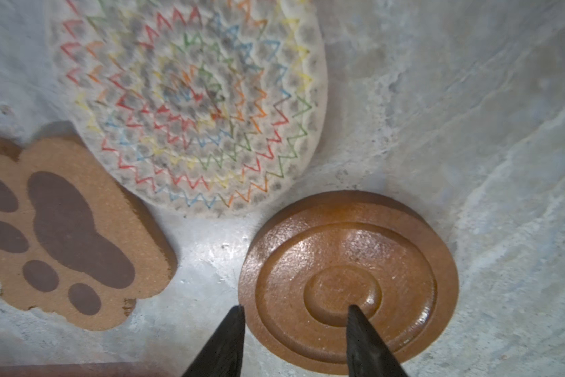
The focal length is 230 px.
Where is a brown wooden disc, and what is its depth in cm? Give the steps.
Location: (346, 251)
Edge pixels: (239, 303), (452, 258)
Apparent size = √((452 - 239)² + (303 - 258)²) = 218 px
Real size ≈ 11.1 cm
Distance = focal length × real size / apparent size = 230 × 11.1 / 218 = 11.7 cm
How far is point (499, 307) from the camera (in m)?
0.13
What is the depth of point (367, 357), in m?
0.07
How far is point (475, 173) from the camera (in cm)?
10.0
